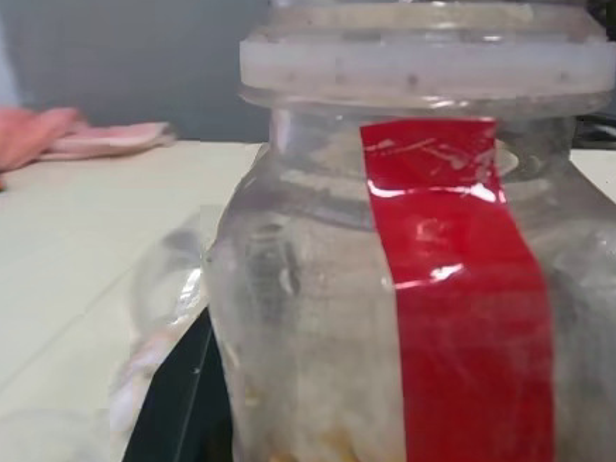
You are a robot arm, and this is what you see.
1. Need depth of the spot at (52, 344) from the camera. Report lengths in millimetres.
345 millimetres
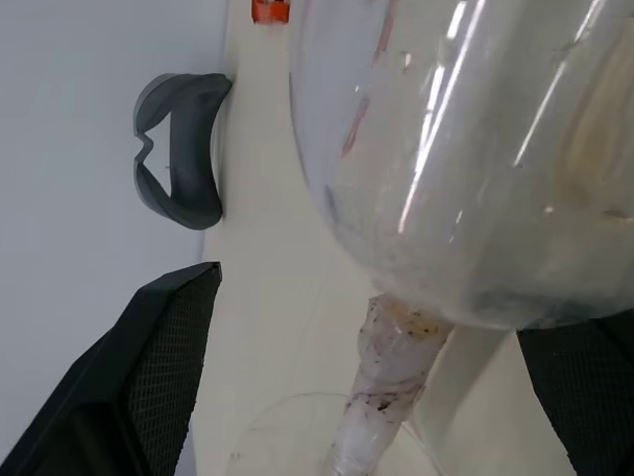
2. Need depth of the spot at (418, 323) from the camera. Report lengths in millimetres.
87 millimetres
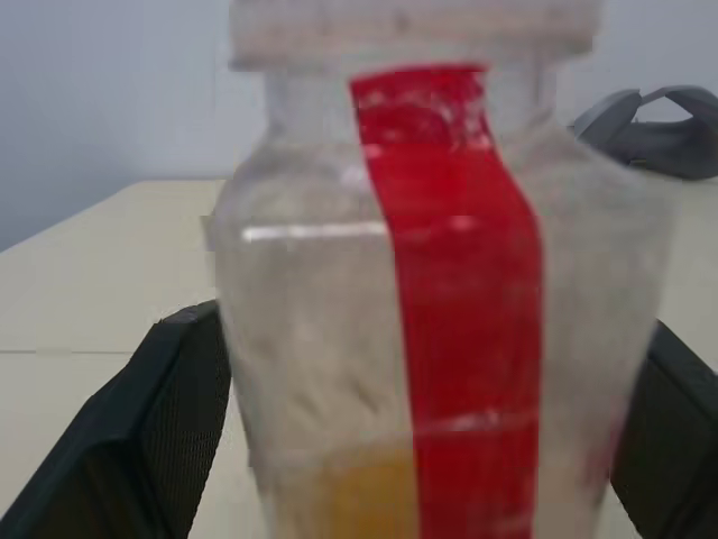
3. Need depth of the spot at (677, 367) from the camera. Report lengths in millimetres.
68 millimetres
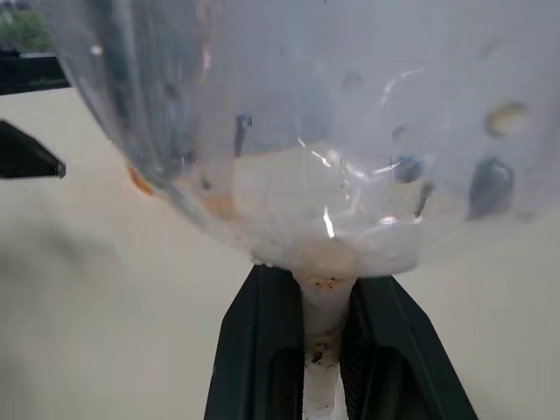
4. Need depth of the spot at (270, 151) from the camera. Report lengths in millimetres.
71 millimetres
